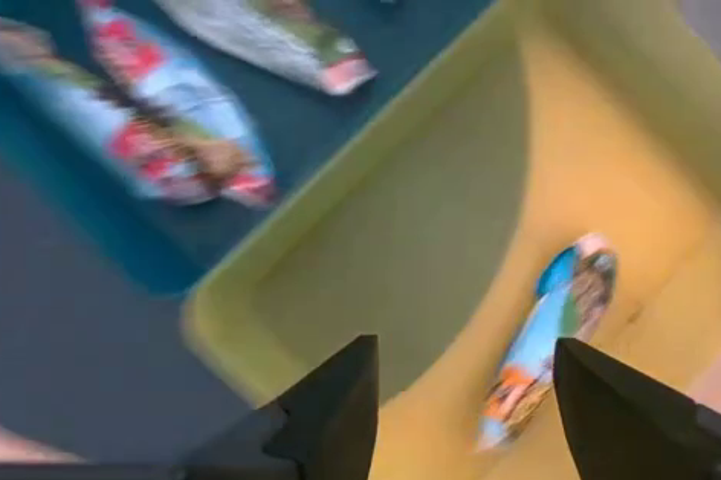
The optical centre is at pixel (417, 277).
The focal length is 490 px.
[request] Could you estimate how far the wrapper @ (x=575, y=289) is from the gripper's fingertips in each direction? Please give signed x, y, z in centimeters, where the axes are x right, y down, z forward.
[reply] 7.9, -0.9, 16.6
